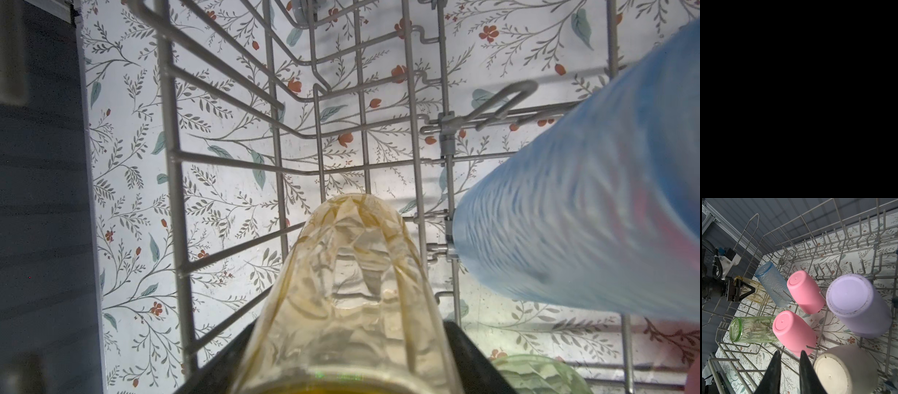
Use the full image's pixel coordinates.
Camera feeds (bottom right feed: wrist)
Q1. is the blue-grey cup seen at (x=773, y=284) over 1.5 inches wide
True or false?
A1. True.

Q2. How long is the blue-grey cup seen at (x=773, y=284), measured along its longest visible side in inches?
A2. Around 6.0 inches.

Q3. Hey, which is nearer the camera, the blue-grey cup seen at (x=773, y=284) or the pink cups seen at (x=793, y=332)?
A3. The pink cups.

